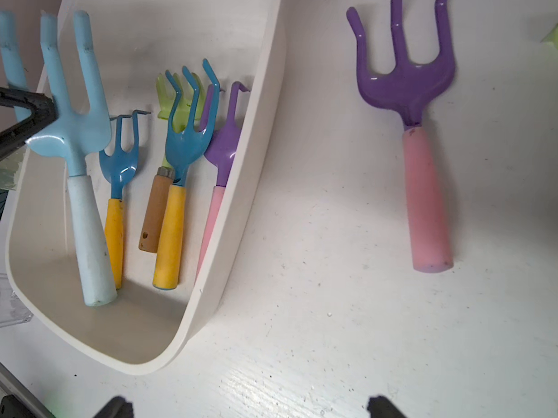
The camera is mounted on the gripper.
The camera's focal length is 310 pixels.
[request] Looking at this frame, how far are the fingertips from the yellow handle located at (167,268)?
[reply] About 22.6cm.
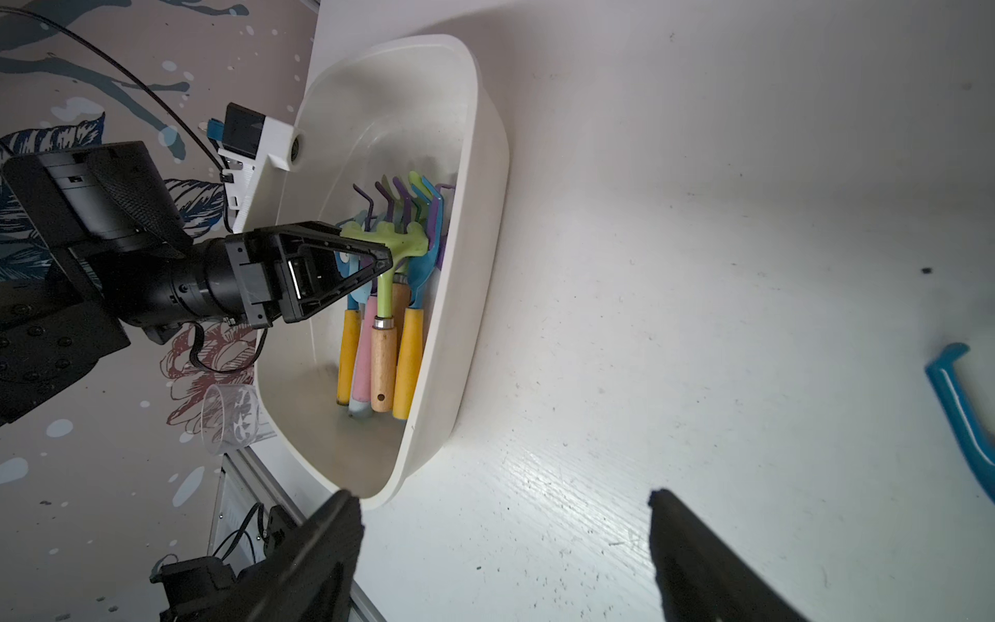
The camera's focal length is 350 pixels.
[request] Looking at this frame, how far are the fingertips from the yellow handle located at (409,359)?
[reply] About 24.7cm.
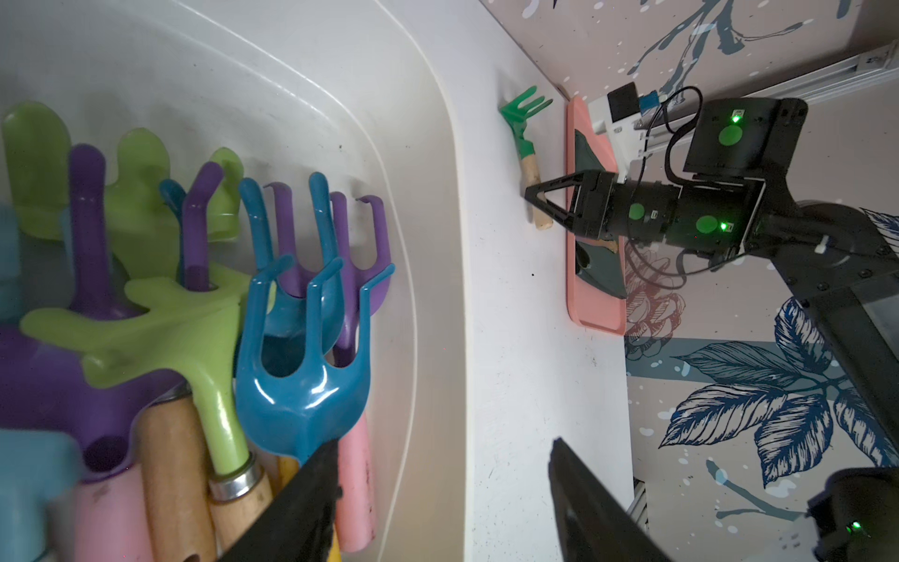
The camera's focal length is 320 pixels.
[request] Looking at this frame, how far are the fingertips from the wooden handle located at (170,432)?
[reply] About 12.0cm.
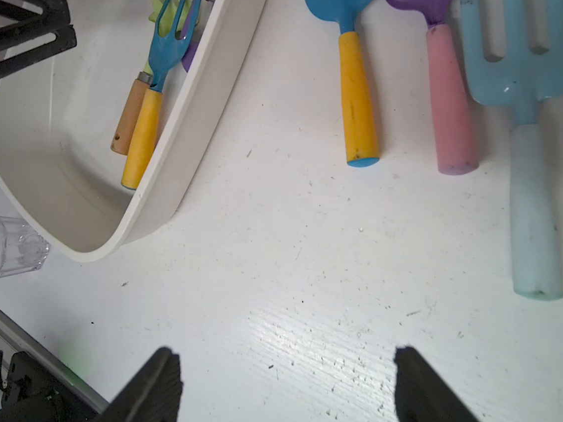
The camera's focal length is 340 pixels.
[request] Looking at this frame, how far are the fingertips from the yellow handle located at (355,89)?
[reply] About 21.1cm.
